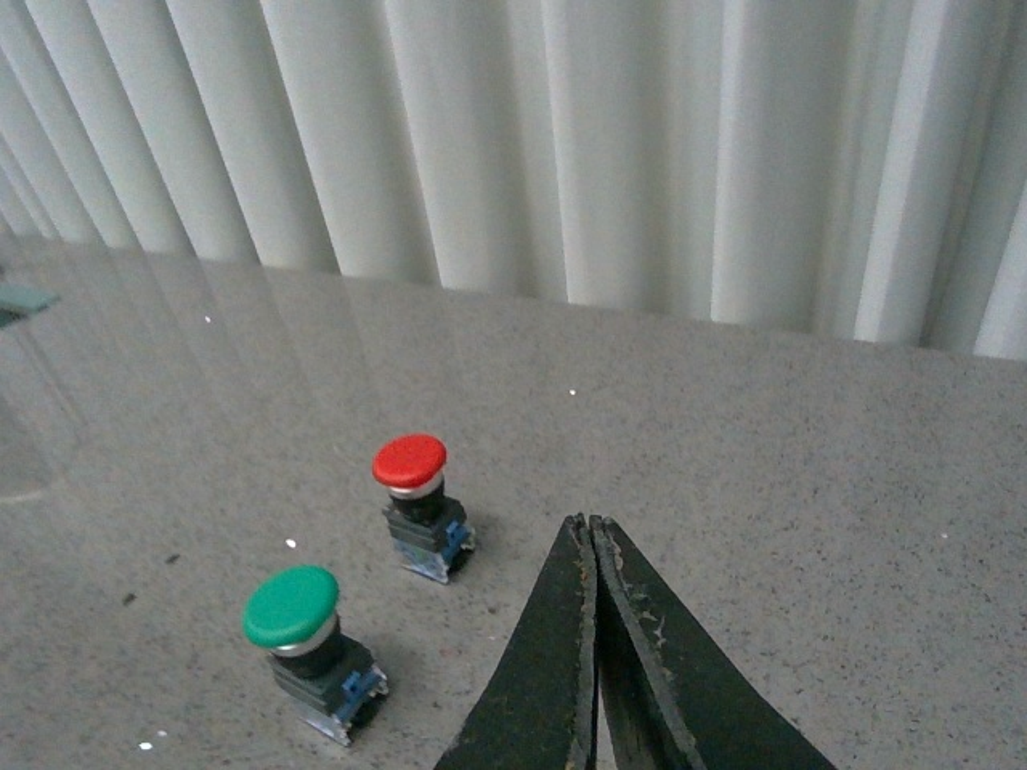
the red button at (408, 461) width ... 3.5 centimeters
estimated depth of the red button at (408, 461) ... 31.3 centimeters
